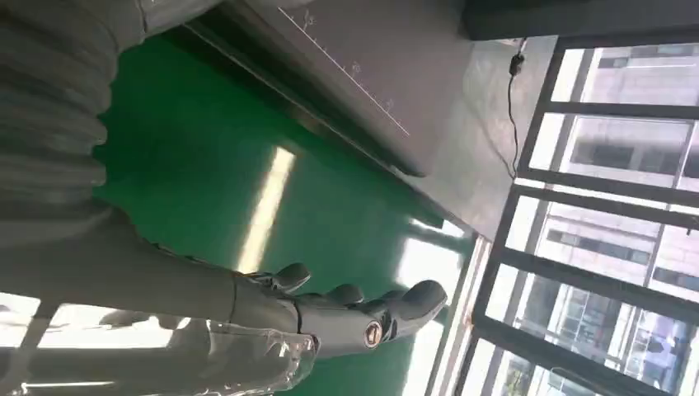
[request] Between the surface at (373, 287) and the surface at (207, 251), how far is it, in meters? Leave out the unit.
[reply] 0.264
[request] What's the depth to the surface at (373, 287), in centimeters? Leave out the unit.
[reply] 48.7
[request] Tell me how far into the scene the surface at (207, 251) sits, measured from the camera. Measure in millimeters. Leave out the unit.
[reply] 280
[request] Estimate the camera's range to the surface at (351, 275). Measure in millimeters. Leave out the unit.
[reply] 440
